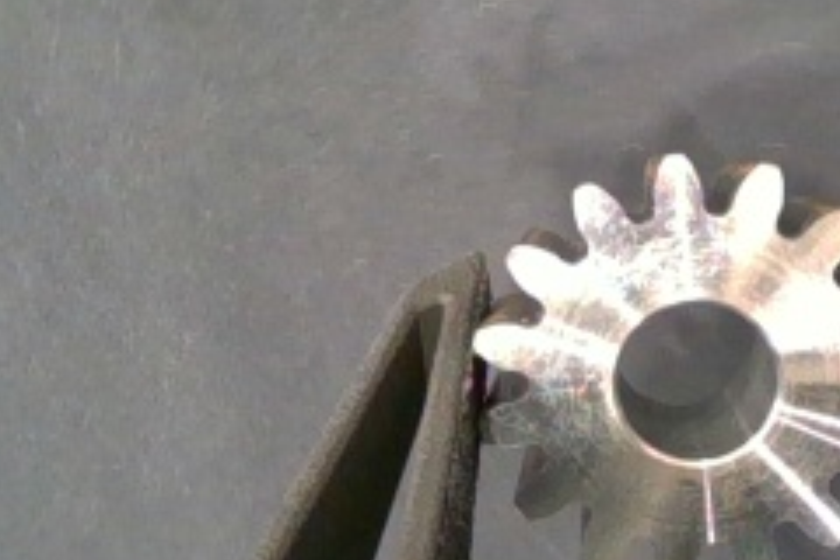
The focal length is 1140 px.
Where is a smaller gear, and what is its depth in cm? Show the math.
Location: (596, 421)
Edge pixels: (669, 155), (719, 544)
Size in the image = sqrt((719 - 669)^2 + (544 - 155)^2) = 392 px
Actual size: about 3.7 cm
Distance = focal length * actual size / size in the image = 1140 * 3.7 / 392 = 10.8 cm
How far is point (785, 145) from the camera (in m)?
0.164
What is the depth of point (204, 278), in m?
0.172
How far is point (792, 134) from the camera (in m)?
0.164
